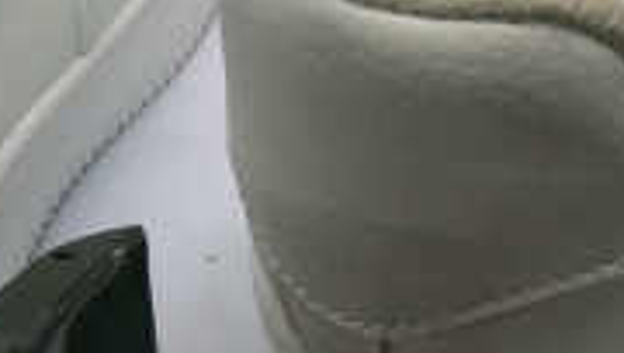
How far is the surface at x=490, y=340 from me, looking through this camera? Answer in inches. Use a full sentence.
The range from the camera to the surface at x=490, y=340 is 3.5 inches.
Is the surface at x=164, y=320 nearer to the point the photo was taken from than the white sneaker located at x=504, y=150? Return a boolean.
false
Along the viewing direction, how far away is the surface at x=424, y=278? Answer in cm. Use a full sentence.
From where the picture was taken, the surface at x=424, y=278 is about 8.4 centimeters away.
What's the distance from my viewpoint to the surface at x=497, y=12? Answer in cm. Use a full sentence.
Looking through the camera, the surface at x=497, y=12 is about 6.6 centimeters away.
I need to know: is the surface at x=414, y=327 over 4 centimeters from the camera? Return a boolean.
true
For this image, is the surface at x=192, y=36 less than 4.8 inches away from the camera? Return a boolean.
false
